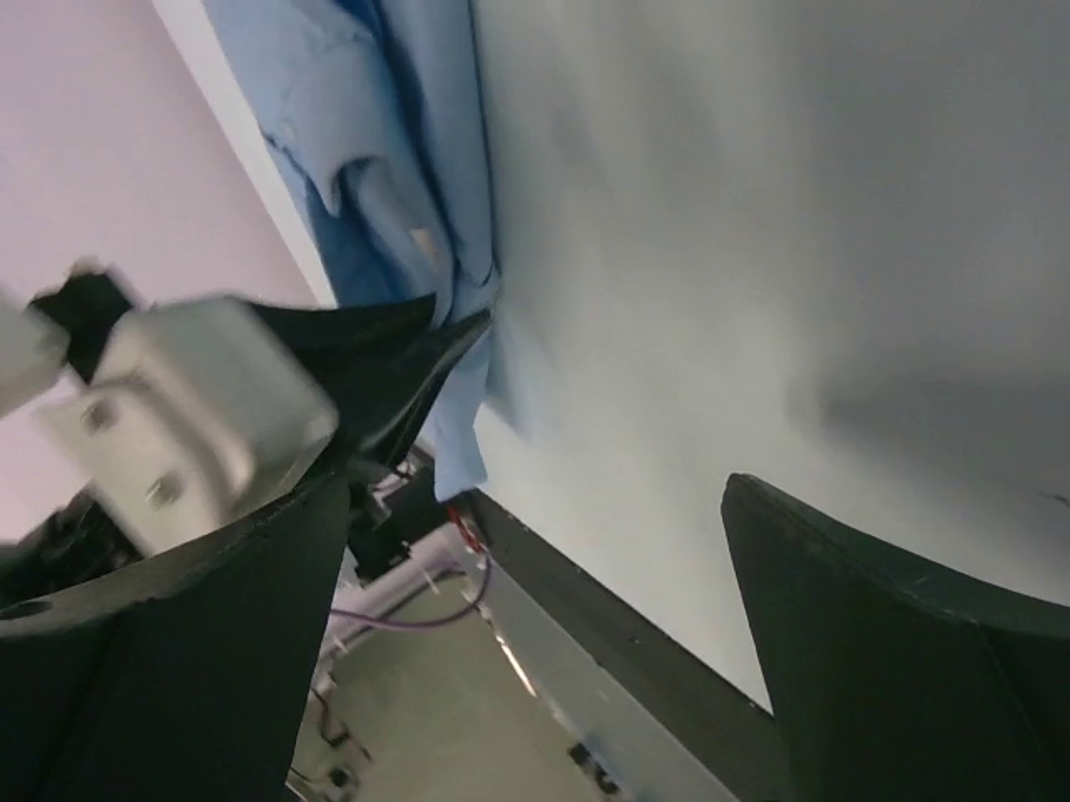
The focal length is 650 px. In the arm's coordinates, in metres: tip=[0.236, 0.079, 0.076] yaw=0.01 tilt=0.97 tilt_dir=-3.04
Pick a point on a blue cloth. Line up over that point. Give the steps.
Blue cloth: at (361, 87)
Where the gripper would land: (746, 335)
Error right in the image ≈ -0.153 m
Error up in the image ≈ 0.008 m
Image right, in the arm's axes = (cos(yaw), sin(yaw)) = (cos(0.01), sin(0.01)) = (1.000, 0.010)
Image up, in the arm's axes = (-sin(yaw), cos(yaw)) = (-0.010, 1.000)
Move = error right · image right + error up · image up = -0.153 · (1.000, 0.010) + 0.008 · (-0.010, 1.000) = (-0.153, 0.006) m
New position = tip + move = (0.236, 0.079) + (-0.153, 0.006) = (0.083, 0.085) m
Distance to move = √((-0.153)² + 0.006²) = 0.153 m
Lined up to begin with (within 0.02 m)? 0.153 ≥ 0.02, so no
